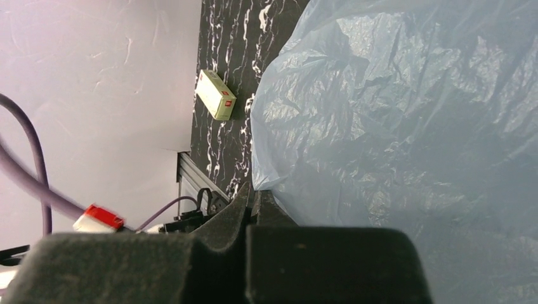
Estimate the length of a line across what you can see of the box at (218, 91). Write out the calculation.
Physical size ≈ 6.1 cm
Edge pixels: (204, 103), (226, 85)
Apparent size = √((226 - 204)² + (103 - 85)²) = 28 px
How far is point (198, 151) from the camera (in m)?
0.70
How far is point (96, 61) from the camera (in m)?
0.60
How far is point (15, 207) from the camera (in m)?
0.61
